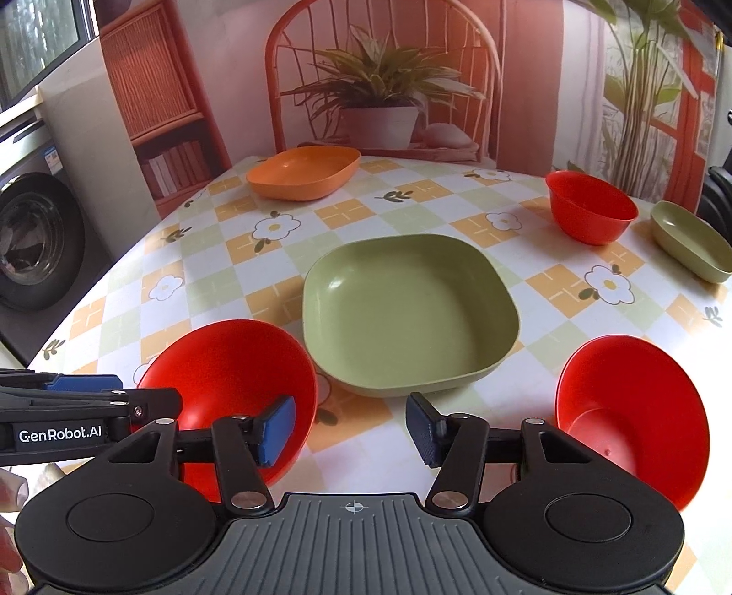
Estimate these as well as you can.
Where in the image can you see a printed backdrop? Format: JSON

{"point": [380, 69]}

distance camera the spot at pixel 381,35
Answer in inches. Format: JSON

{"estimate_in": 16.4}

Of the big green plate and the spot at pixel 107,235, is the latter farther from the camera? Format: JSON

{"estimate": true}

Camera distance of the spot at pixel 84,278, in inches? Format: JSON

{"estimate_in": 41.1}

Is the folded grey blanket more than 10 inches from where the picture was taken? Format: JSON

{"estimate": null}

At which pixel can you see the orange plate, and how far away, in inches? Format: JSON

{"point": [303, 171], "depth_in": 19.2}

